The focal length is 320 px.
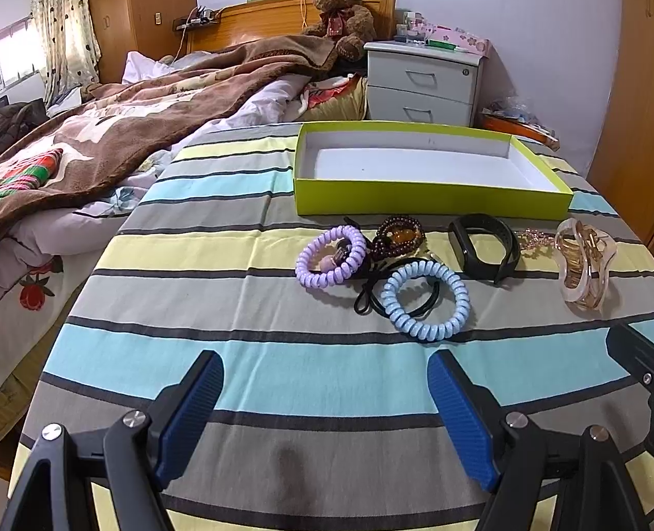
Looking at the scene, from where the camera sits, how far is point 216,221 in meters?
0.264

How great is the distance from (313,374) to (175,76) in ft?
4.785

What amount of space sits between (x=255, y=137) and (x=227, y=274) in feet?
0.870

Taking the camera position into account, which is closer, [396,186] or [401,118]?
[396,186]

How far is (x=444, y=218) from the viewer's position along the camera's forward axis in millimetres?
261

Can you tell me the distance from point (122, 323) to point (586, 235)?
35.0 centimetres

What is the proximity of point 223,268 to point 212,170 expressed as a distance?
0.175 metres

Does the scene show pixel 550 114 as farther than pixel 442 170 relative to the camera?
Yes

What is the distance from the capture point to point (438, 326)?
172 mm

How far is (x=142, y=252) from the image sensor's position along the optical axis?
237mm

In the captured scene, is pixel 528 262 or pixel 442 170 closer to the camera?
pixel 528 262

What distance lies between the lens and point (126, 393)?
147mm

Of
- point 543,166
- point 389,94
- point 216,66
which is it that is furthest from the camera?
point 216,66

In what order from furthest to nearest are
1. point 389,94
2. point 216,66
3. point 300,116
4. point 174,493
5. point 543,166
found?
point 216,66 → point 389,94 → point 300,116 → point 543,166 → point 174,493

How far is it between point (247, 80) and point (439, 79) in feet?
2.033

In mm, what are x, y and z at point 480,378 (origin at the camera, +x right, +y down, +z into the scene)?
(86, 63, 155)

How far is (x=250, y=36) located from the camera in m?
1.491

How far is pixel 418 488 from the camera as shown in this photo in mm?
115

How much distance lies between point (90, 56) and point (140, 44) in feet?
2.341

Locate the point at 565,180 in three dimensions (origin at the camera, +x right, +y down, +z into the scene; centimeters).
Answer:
(32.8, -11.8, 33.4)

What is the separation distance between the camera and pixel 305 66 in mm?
886

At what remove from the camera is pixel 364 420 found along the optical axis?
143 millimetres

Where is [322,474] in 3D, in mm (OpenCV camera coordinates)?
(-2, 95, 122)
